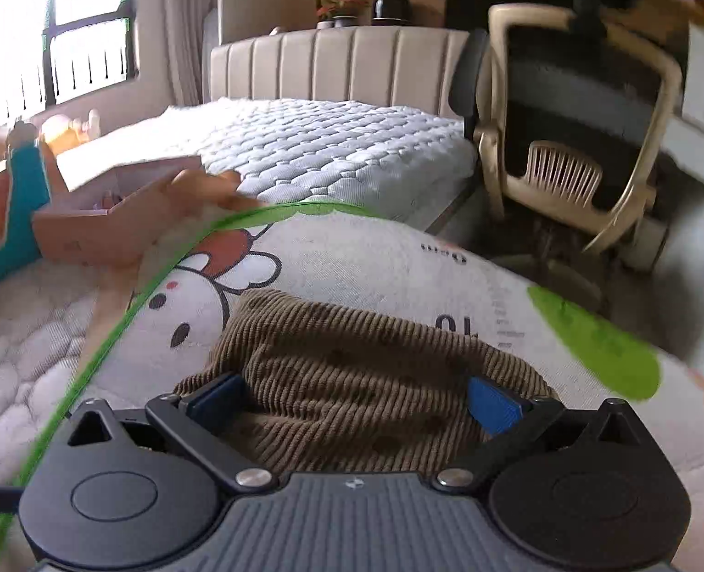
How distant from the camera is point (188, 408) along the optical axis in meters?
0.085

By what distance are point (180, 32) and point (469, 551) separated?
9.158 ft

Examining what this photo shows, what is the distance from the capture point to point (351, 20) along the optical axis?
1237mm

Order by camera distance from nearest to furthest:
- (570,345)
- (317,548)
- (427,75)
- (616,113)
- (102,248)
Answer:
(317,548) < (570,345) < (102,248) < (616,113) < (427,75)

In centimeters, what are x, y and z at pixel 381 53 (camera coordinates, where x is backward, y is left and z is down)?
(-108.7, -10.8, -88.7)

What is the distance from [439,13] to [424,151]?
4.048 ft

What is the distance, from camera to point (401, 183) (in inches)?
20.58

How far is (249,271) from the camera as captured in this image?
0.816ft

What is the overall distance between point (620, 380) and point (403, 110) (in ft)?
3.634

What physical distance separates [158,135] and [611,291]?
175.3cm

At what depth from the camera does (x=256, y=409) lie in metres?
0.119

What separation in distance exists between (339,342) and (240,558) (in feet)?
0.328

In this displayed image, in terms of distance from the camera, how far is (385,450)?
0.113 m

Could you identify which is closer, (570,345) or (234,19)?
(570,345)

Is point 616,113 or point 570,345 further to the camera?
point 616,113

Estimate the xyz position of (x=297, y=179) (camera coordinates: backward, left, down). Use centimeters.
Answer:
(-46.3, 7.7, -15.0)

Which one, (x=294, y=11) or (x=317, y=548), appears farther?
(x=294, y=11)

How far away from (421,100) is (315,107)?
375mm

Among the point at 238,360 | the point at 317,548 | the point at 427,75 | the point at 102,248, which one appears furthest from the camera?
the point at 427,75

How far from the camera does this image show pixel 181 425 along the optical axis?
7.2 cm

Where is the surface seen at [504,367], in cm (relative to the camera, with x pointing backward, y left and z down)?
(-12.6, -6.1, 3.2)

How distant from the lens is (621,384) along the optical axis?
16.7 centimetres

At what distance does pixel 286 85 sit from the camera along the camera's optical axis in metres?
1.348
